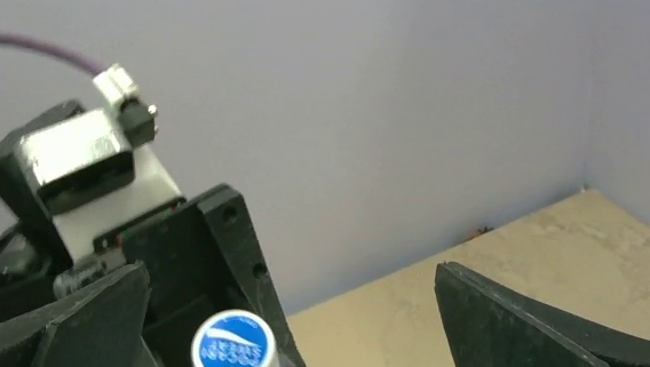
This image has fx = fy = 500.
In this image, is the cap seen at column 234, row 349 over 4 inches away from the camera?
Yes

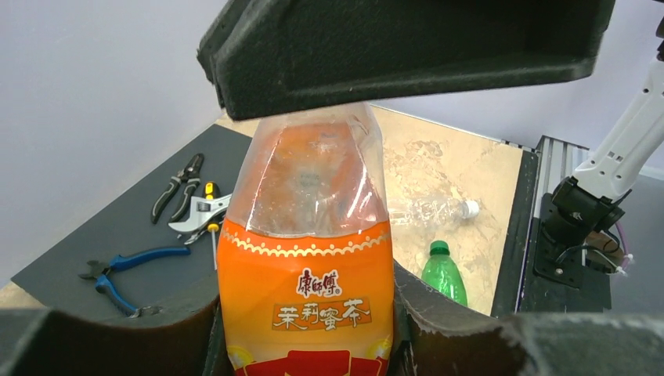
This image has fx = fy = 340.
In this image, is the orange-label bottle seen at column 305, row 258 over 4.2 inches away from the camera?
No

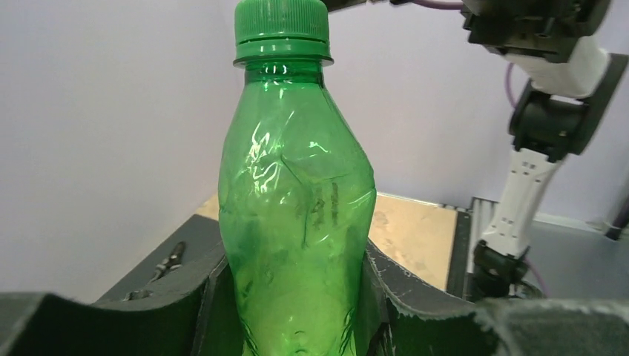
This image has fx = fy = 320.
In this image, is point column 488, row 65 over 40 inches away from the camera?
No

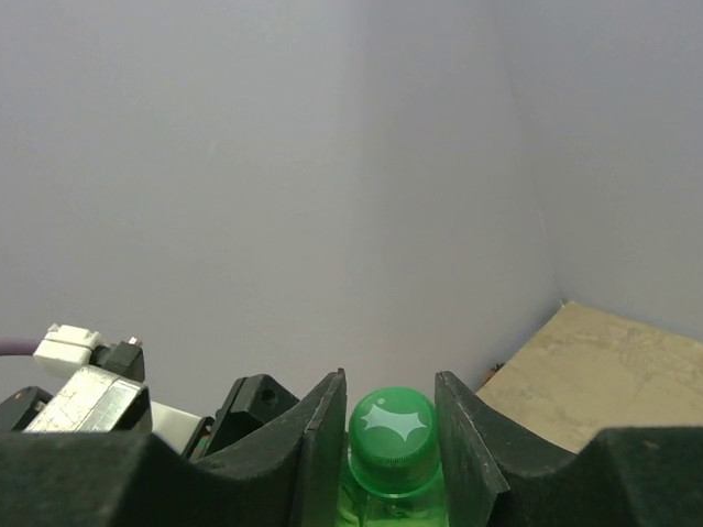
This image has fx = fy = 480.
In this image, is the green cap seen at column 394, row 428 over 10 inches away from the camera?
No

